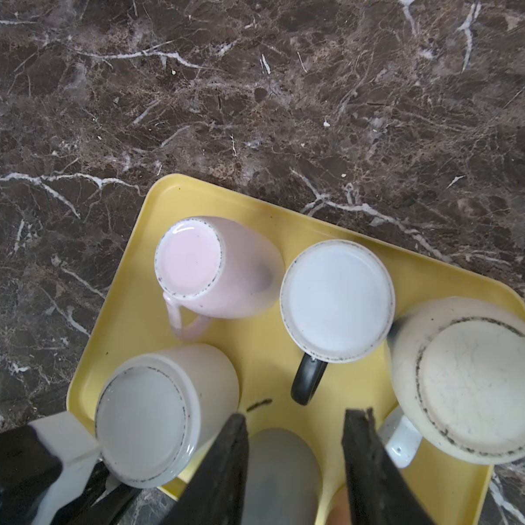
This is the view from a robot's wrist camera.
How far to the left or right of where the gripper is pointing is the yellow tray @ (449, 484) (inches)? Roughly 4.9 inches to the right for the yellow tray @ (449, 484).
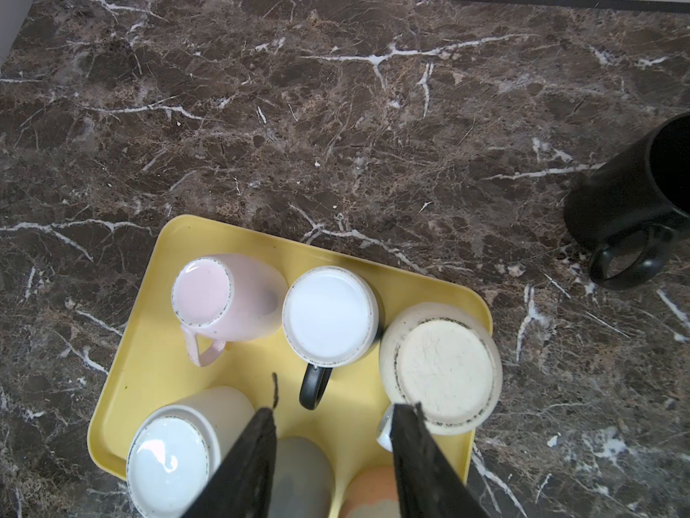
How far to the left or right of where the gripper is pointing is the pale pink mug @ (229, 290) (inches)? Roughly 3.1 inches to the left for the pale pink mug @ (229, 290).
